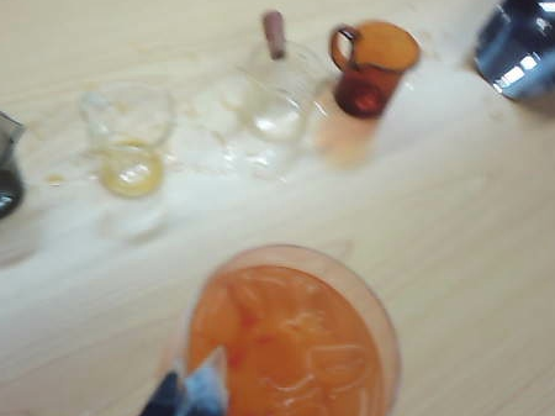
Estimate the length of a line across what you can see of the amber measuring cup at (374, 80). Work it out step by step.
Real size ≈ 7.9 cm
Edges: (374, 21), (374, 116)
Size in pixels = 116 - 21 = 95 px
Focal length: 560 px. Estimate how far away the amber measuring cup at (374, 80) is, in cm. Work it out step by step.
Distance from the camera = focal length · real size / size in pixels = 560 · 7.9 / 95 = 46.6 cm
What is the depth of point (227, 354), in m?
0.183
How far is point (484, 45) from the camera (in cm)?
54.3
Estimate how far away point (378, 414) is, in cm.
17.5
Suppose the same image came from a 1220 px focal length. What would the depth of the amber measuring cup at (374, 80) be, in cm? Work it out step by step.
Distance from the camera = focal length · real size / size in pixels = 1220 · 7.9 / 95 = 101.5 cm
